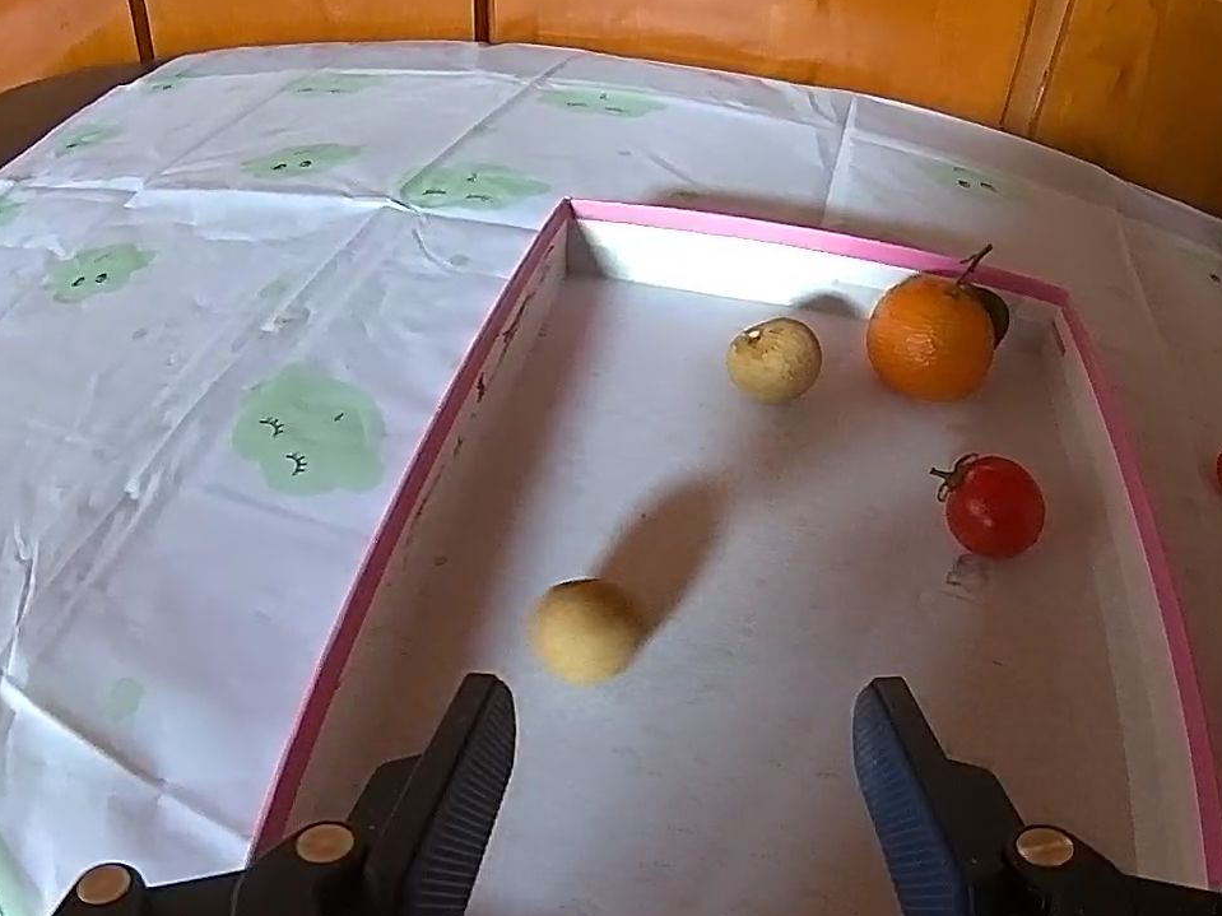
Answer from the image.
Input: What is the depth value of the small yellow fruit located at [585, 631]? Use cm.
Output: 16.9
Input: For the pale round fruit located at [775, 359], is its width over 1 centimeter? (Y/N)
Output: Y
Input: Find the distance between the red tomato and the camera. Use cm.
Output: 19.5
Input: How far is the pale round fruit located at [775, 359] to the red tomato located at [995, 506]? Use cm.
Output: 7.6
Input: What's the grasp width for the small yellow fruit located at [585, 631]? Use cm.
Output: 2.5
